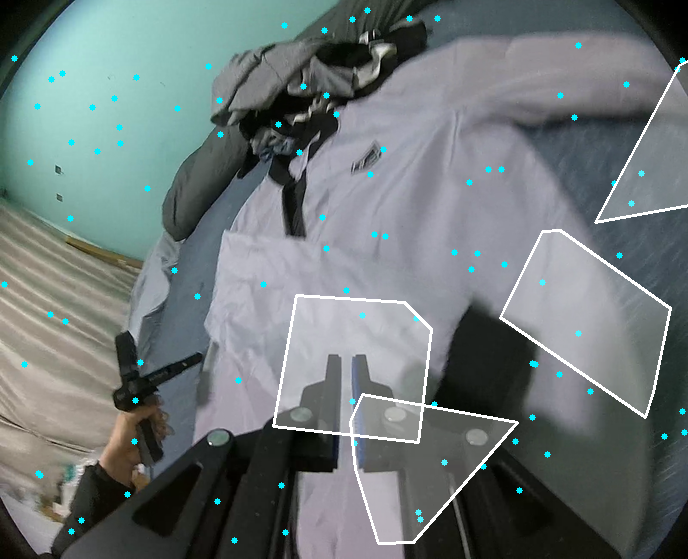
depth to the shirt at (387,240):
20.6 centimetres
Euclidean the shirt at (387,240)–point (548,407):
16.4 centimetres
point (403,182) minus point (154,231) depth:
-119.8 centimetres
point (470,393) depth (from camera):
11.4 centimetres
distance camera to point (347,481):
14.5 centimetres
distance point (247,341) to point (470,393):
24.3 centimetres
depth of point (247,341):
28.5 centimetres
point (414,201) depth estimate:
19.6 centimetres
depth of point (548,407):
8.9 centimetres
